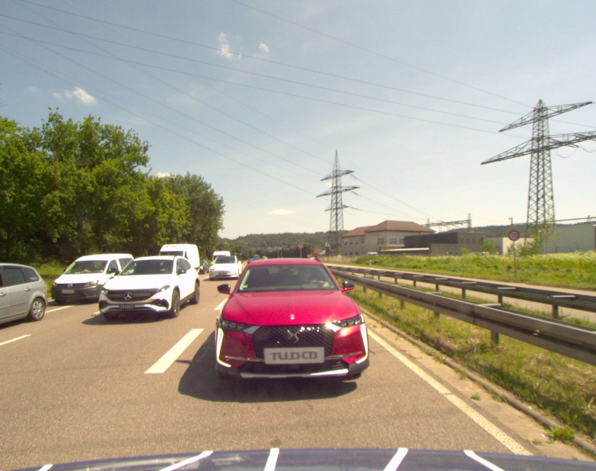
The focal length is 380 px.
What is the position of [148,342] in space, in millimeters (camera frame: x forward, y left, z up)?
(7273, 3020, -2149)

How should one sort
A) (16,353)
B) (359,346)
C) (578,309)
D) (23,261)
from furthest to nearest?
(23,261)
(578,309)
(16,353)
(359,346)

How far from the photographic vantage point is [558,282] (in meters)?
22.2

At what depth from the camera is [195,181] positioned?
53.4 m

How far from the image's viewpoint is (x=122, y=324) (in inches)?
366

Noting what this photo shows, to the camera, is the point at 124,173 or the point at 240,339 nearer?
the point at 240,339

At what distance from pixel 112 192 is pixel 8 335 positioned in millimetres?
16267

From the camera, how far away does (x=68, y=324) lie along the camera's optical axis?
31.1ft

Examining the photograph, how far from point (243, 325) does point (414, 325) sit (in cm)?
493

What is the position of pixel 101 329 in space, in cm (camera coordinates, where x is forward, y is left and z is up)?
(875, 481, -228)

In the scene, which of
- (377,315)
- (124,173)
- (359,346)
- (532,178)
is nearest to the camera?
(359,346)

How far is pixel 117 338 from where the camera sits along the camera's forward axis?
772 centimetres

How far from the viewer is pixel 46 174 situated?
64.3ft

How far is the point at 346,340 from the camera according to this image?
4.18m

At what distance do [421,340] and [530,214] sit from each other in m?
60.2

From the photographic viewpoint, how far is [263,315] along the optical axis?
450 cm

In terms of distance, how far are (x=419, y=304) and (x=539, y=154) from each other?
62688 millimetres

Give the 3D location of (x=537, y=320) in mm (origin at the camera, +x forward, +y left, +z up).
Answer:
(8933, -5413, -1967)

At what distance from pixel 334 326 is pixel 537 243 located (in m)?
38.1

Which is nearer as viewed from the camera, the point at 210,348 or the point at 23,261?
the point at 210,348

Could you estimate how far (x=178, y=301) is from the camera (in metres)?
9.83

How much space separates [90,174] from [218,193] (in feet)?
114
